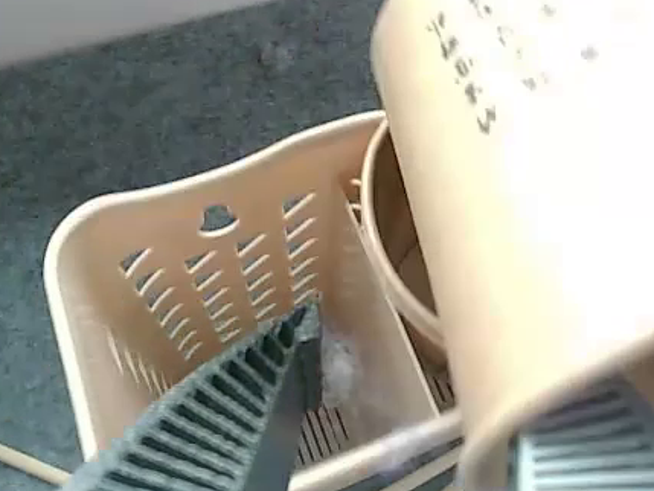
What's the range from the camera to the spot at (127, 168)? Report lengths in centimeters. 35.2 centimeters.
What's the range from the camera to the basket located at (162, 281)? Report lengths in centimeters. 21.2 centimeters.
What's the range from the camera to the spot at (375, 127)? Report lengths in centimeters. 17.9 centimeters.
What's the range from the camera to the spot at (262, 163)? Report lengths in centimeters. 18.0 centimeters.
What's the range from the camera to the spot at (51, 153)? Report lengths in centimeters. 35.6 centimeters.
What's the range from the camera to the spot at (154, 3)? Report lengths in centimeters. 37.7 centimeters.
